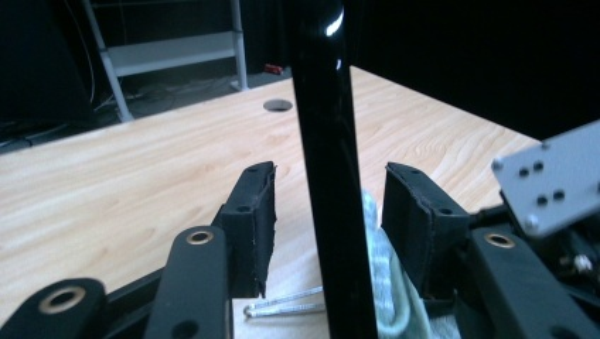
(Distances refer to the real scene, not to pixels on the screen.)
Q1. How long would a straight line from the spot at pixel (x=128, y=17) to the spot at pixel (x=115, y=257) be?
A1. About 66.9 inches apart.

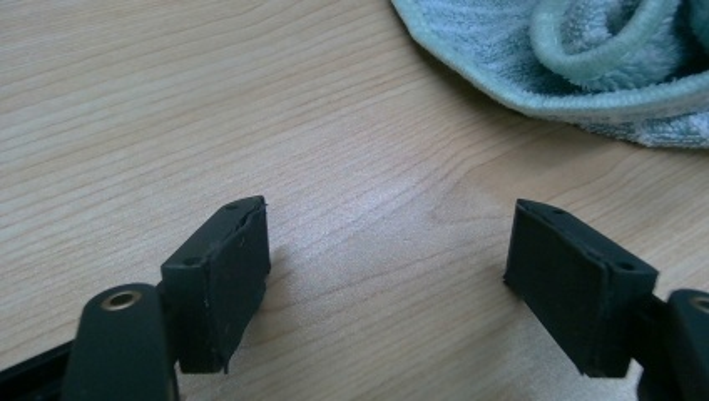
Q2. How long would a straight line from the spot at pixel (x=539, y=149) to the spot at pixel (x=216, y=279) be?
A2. About 4.5 inches apart.

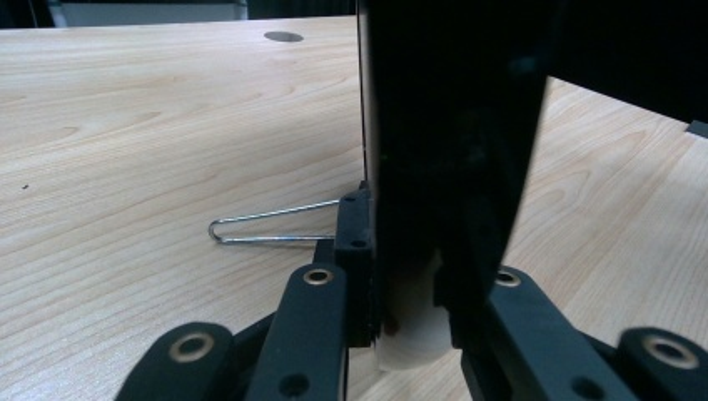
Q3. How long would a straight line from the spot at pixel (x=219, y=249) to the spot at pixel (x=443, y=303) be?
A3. About 5.0 inches apart.

